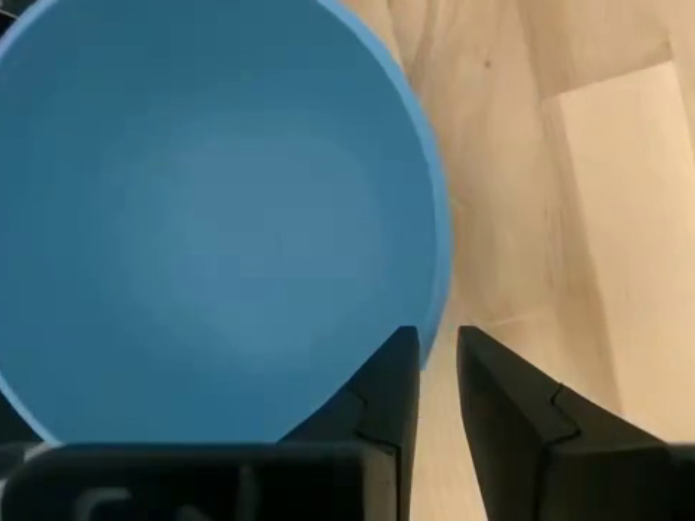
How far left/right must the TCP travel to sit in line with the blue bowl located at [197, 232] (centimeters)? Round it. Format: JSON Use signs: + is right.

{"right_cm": -9}

